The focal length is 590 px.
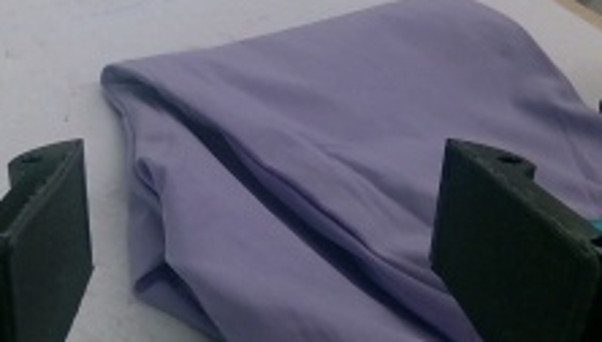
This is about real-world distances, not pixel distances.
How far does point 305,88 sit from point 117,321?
11.7 centimetres

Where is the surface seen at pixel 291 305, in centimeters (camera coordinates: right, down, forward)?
(-0.3, 3.3, 14.4)

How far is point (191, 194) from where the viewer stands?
0.159 metres

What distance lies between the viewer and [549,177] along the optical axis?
0.819ft

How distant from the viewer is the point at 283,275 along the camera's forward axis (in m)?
0.151

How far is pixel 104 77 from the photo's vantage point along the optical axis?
0.652ft

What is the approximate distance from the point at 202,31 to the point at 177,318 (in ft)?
0.479

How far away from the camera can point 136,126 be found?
181 millimetres

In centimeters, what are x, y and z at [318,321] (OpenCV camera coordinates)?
(0.4, 3.6, 14.5)

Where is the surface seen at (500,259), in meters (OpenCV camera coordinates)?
(0.029, 0.013, 0.092)

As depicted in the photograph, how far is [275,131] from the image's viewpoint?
19.2 centimetres

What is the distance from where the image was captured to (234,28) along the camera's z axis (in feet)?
0.873

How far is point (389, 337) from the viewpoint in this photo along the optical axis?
5.83 inches

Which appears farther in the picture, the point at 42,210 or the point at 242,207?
the point at 242,207

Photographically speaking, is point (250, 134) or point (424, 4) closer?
point (250, 134)

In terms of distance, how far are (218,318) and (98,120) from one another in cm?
8.6

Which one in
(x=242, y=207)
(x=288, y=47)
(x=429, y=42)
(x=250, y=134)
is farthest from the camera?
(x=429, y=42)

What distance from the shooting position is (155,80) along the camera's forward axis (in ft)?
0.629

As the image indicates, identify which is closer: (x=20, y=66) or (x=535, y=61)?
(x=20, y=66)

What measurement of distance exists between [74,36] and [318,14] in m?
0.135

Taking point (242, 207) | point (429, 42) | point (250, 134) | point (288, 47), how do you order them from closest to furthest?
point (242, 207), point (250, 134), point (288, 47), point (429, 42)

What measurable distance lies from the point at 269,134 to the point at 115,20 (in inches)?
3.73

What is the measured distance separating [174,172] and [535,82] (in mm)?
193
